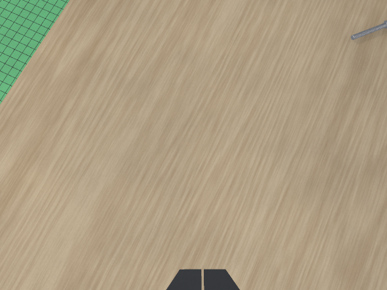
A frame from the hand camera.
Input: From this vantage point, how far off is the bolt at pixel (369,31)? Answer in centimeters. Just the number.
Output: 21.9
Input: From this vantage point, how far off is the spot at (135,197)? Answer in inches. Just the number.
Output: 7.6
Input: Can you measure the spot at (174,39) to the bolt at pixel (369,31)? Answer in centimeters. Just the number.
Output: 12.0
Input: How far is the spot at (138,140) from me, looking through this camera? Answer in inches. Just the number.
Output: 7.9
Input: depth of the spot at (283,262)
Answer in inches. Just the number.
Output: 7.3
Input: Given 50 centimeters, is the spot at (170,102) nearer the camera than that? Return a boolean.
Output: True
